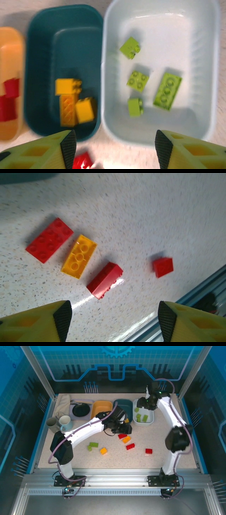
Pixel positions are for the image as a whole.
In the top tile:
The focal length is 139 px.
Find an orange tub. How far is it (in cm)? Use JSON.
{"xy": [10, 52], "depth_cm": 35.8}
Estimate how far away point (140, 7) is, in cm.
24.3
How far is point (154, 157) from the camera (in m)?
0.27
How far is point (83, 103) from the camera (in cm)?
27.0
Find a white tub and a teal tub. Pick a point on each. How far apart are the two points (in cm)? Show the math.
White tub: pixel (158, 42), depth ≈ 26.3 cm
Teal tub: pixel (70, 45), depth ≈ 31.4 cm
Gap across the image ≈ 18.4 cm
Depth gap = 31.4 - 26.3 = 5.1 cm
Distance = √(gap across the image² + depth gap²) = √(18.4² + 5.1²) = 19.1 cm
